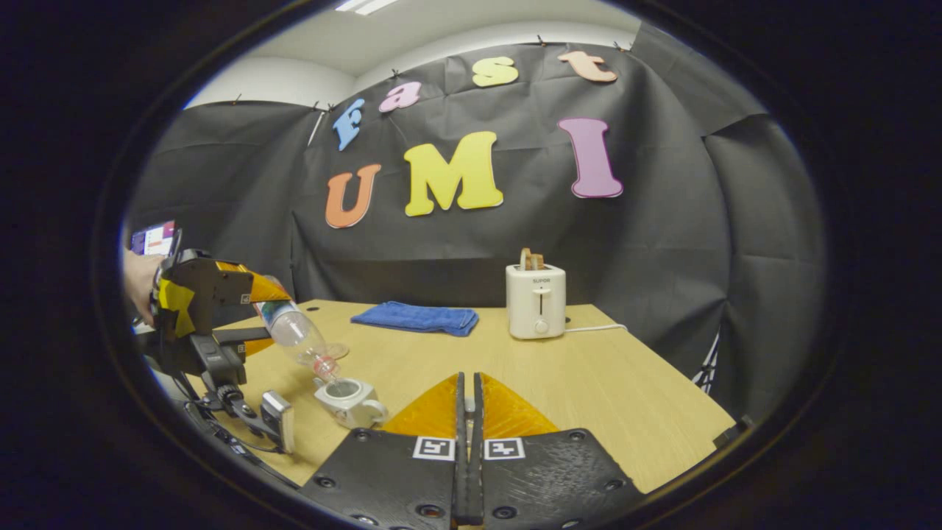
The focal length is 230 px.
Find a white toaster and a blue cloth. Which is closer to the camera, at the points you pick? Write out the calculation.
White toaster: at (534, 285), depth ≈ 46.3 cm
Blue cloth: at (394, 315), depth ≈ 65.2 cm
Compare the depths: 46.3 < 65.2
Closer: white toaster
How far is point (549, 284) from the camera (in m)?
0.458
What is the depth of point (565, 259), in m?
0.656
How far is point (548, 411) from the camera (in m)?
0.232
